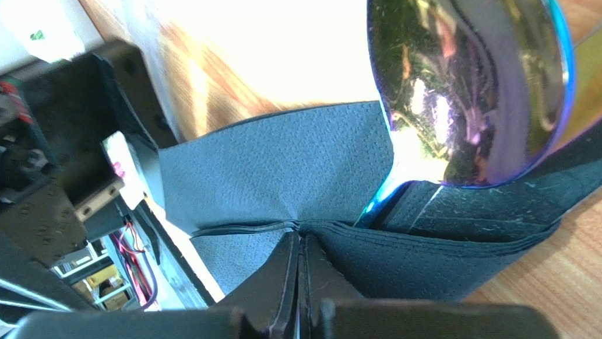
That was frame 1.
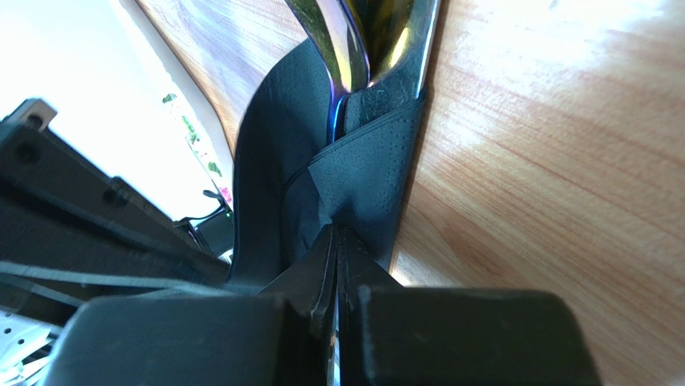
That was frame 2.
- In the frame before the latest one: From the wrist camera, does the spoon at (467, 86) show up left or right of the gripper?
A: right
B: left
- A
